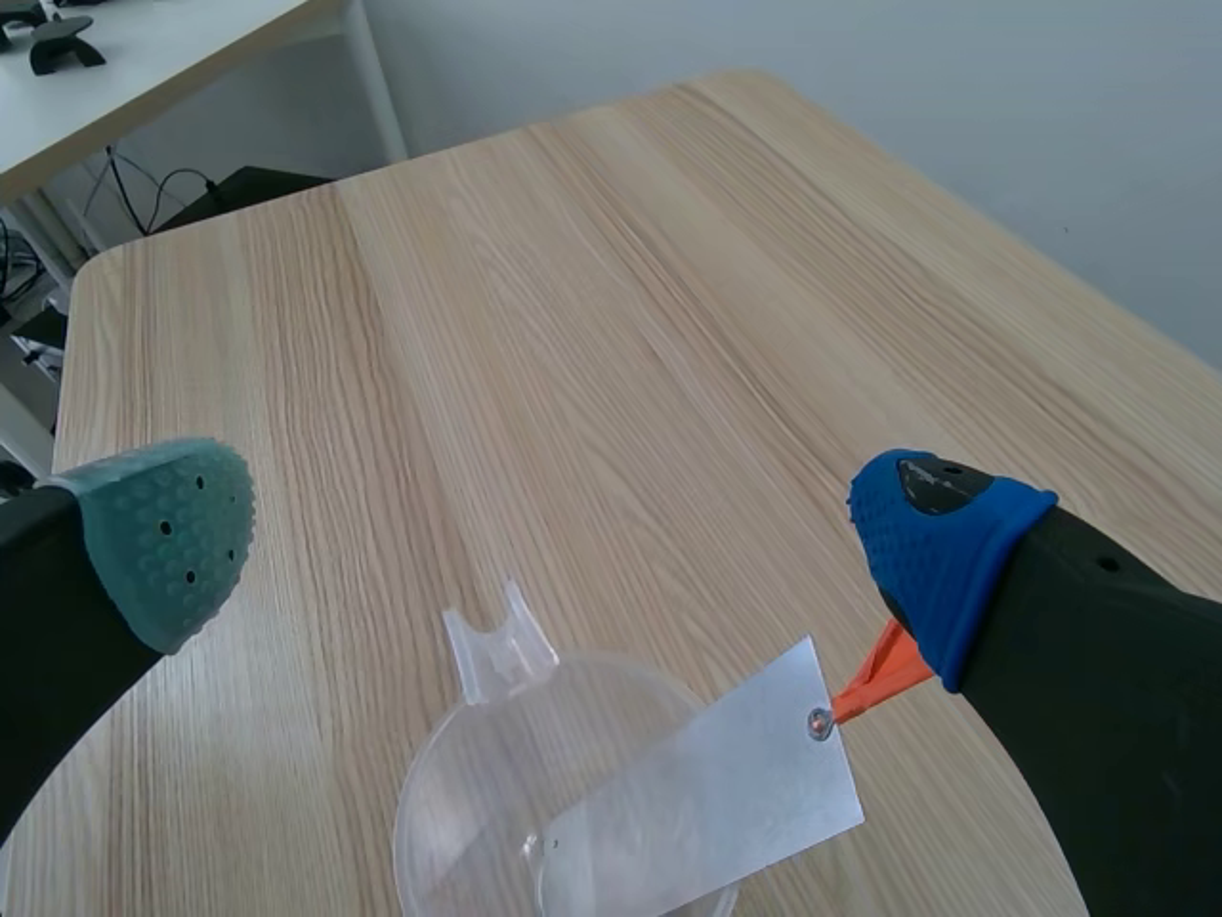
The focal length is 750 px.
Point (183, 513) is 9.0 inches above the table.
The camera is 11.9 inches above the table.
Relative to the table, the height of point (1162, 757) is 9.1 inches.
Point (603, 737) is 0.0 inches above the table.
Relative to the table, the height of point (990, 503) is 9.0 inches.
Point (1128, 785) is 8.9 inches above the table.
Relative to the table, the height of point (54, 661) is 9.2 inches.
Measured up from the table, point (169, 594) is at 8.8 inches.
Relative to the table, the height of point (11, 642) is 9.4 inches.
